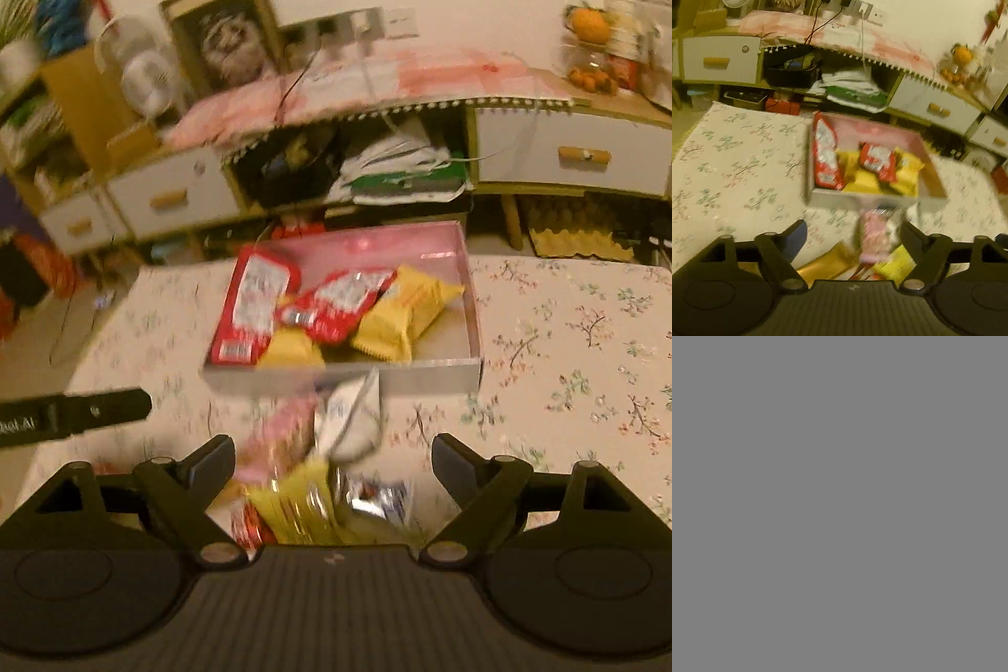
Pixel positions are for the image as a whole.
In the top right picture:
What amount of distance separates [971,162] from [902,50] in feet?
2.44

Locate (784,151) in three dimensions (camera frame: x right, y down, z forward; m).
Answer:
(-0.100, -0.030, 0.358)

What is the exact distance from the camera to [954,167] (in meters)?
0.50

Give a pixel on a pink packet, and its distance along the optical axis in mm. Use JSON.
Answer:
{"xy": [873, 236], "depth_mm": 250}

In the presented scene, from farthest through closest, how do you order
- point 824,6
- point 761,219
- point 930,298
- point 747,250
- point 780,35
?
1. point 824,6
2. point 780,35
3. point 761,219
4. point 747,250
5. point 930,298

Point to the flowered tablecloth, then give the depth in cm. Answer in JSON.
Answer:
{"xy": [730, 165], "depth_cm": 30.4}

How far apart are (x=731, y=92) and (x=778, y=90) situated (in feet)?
0.71

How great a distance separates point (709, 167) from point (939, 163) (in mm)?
506

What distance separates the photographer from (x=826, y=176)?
0.995ft

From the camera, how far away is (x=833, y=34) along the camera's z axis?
2.059ft

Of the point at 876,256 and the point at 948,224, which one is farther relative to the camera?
the point at 948,224

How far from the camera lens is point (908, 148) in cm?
47.6

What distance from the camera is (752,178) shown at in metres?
0.30

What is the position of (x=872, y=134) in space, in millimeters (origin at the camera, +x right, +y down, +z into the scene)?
(71, -74, 451)

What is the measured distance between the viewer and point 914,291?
0.05m

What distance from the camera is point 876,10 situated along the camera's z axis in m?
0.73

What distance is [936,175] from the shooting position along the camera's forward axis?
1.231ft

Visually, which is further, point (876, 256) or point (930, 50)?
point (930, 50)

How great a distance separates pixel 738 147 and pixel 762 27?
0.51 m
